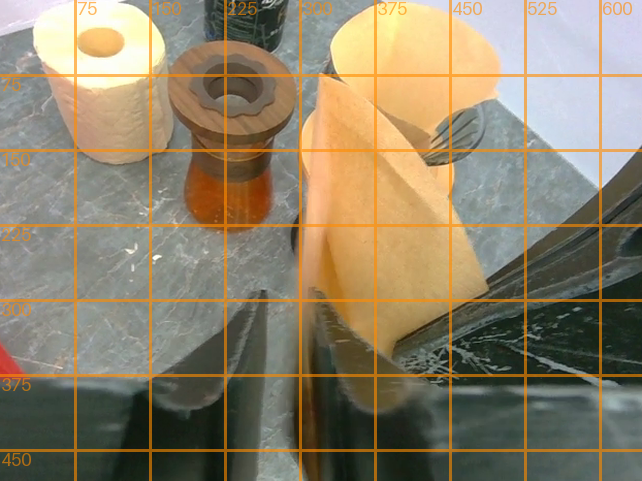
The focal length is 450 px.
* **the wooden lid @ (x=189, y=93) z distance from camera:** 33.3 cm
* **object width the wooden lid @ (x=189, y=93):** 9.7 cm
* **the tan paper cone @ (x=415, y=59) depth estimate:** 30.4 cm
